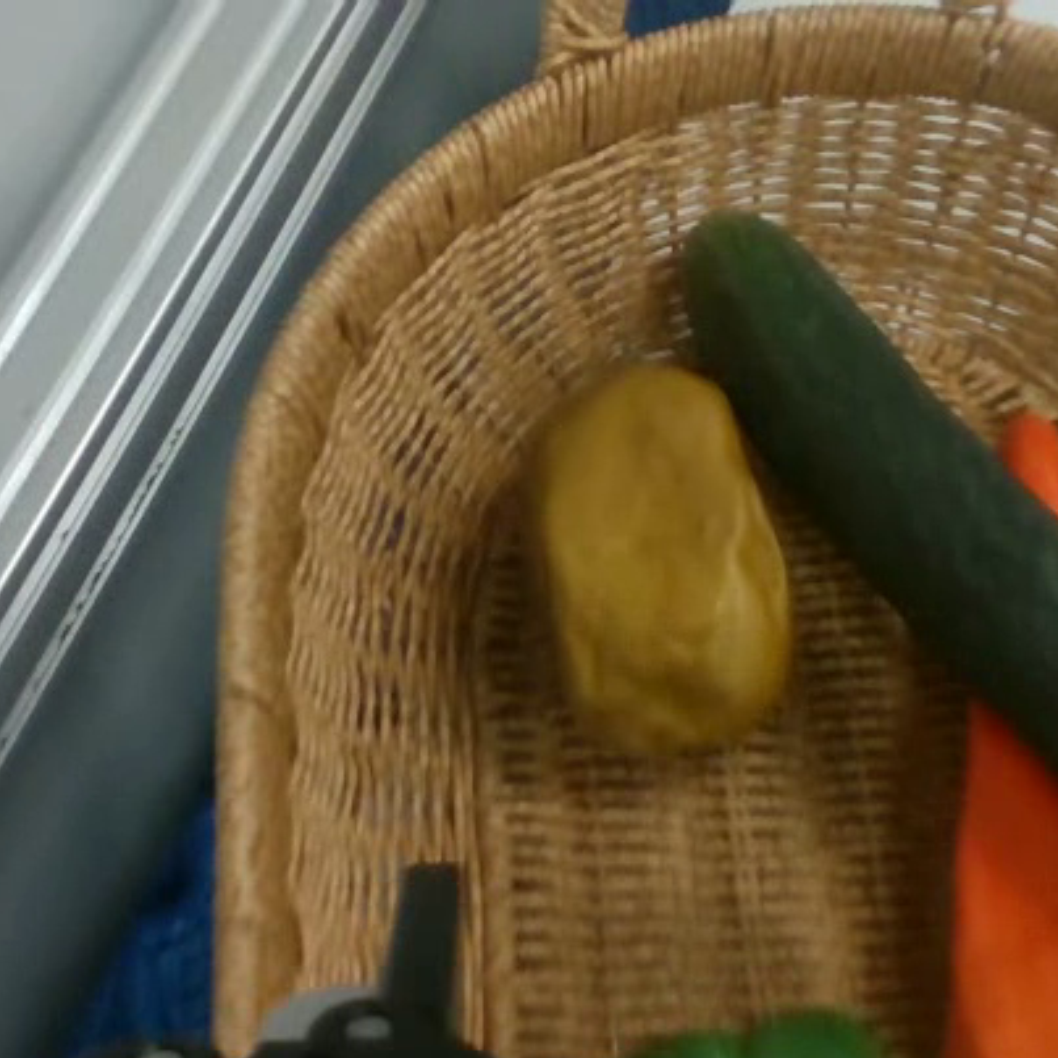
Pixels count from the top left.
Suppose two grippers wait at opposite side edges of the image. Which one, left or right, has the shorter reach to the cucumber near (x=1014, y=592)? Right
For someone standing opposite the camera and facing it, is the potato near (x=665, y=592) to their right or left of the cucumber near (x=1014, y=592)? Right
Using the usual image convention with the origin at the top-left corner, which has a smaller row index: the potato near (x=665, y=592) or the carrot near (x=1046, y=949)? The potato
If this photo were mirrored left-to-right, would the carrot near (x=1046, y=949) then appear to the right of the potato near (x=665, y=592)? No
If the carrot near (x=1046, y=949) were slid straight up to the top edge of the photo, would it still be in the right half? Yes
